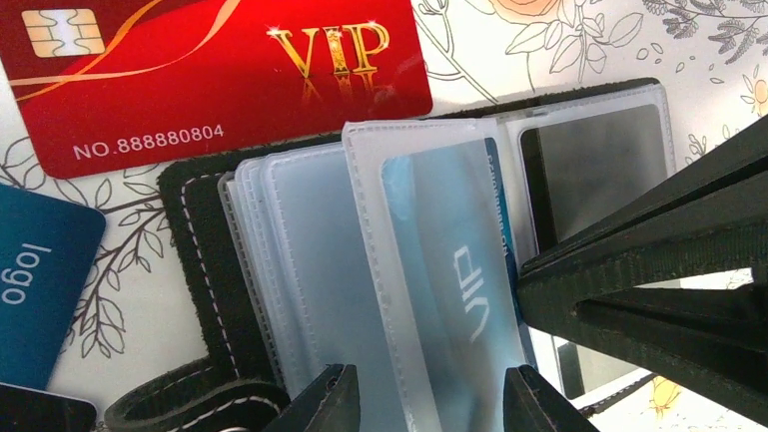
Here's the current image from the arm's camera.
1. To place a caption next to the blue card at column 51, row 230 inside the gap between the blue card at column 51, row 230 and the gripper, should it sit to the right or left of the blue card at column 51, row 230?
right
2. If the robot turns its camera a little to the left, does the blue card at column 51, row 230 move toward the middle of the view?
yes
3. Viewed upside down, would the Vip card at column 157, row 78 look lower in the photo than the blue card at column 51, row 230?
yes
